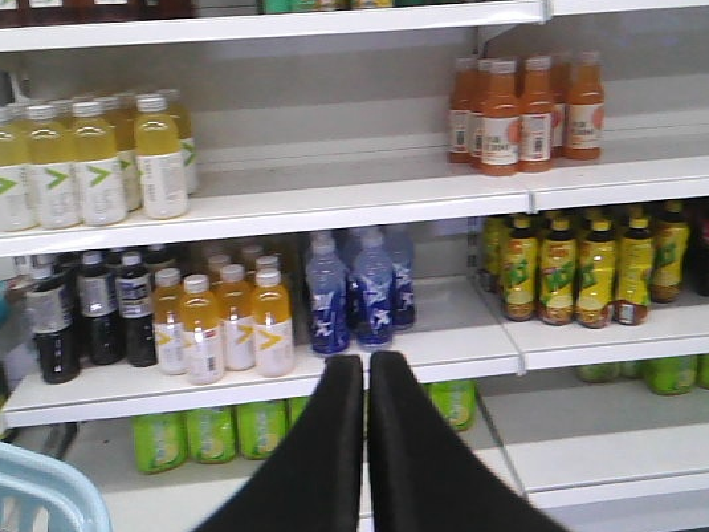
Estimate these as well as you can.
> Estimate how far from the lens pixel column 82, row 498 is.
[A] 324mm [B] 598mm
A
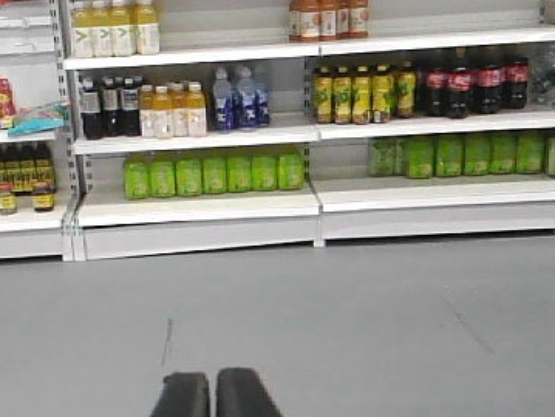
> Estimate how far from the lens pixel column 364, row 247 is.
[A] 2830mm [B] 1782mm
A
